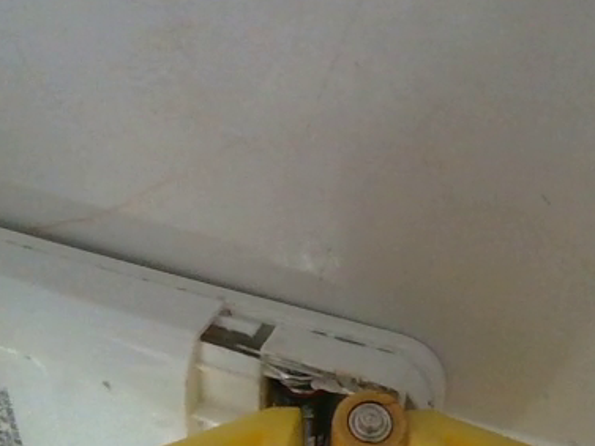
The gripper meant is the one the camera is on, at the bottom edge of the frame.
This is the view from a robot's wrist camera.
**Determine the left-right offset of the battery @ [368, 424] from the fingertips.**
0.2 centimetres right

